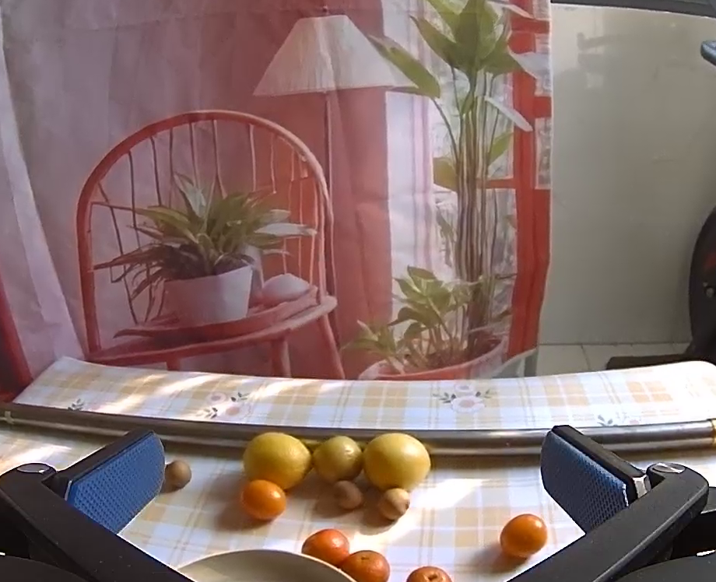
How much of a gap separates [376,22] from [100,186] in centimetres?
49.7

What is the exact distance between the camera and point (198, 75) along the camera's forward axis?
2.546ft

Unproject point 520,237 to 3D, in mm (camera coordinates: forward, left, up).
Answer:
(1146, -329, 108)

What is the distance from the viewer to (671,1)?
128.7cm

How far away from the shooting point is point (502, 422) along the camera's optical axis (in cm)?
60.4

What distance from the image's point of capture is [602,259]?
1.524 metres

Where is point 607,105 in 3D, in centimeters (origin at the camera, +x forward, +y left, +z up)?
(138.4, -65.9, 49.1)

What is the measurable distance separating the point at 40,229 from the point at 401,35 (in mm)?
642

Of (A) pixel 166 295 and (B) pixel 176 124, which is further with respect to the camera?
(A) pixel 166 295

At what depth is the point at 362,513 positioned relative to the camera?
49.6 cm

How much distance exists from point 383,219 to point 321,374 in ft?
0.980

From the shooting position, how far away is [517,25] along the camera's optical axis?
0.987 meters

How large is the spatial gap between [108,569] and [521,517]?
16.90 inches

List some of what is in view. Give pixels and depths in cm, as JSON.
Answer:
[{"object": "plate", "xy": [256, 569], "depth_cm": 41.8}, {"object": "metal pole", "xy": [225, 429], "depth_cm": 58.0}]

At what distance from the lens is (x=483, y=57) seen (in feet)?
3.218

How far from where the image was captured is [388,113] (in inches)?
36.91

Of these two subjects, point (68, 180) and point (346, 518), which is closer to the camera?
point (346, 518)

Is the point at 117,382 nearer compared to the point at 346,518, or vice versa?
the point at 346,518
